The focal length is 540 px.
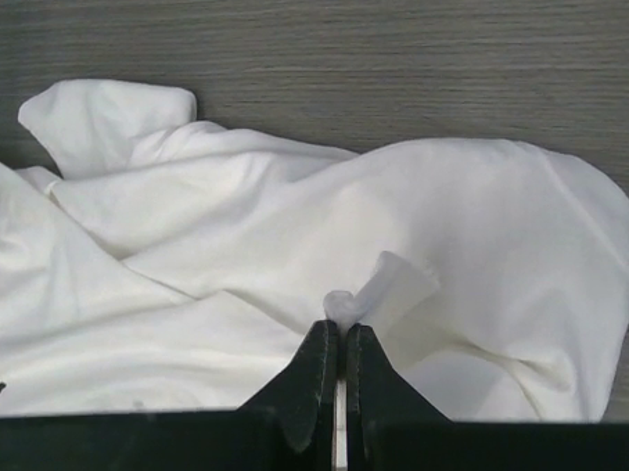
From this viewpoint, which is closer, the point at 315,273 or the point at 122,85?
the point at 315,273

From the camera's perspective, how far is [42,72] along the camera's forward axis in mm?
426

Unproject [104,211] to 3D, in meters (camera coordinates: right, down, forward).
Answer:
(-0.136, -0.015, 0.364)

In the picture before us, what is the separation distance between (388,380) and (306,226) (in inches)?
8.12

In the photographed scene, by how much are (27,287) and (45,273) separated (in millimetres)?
19

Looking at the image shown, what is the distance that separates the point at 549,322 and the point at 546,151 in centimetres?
8.3

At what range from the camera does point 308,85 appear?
13.28 inches

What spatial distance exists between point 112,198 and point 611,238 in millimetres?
292

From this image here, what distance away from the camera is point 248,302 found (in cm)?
33.5

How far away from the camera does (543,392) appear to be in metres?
0.249

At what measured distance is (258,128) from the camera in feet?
1.155

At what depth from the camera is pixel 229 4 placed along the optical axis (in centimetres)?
35.9

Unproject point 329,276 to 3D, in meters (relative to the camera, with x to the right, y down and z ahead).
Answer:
(0.008, 0.023, 0.305)

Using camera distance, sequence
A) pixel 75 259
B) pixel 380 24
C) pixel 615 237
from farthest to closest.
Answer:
1. pixel 75 259
2. pixel 380 24
3. pixel 615 237

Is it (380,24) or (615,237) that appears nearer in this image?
(615,237)

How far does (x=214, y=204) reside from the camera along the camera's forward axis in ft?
1.083

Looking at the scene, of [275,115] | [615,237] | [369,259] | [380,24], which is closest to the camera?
[615,237]

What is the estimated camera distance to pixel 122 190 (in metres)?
0.354

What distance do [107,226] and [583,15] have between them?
30.8 cm

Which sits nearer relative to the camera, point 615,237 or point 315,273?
point 615,237

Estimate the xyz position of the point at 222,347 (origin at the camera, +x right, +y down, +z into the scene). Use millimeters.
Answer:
(-57, 70, 340)

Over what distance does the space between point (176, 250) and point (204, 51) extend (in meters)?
0.131

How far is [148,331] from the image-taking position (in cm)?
36.0
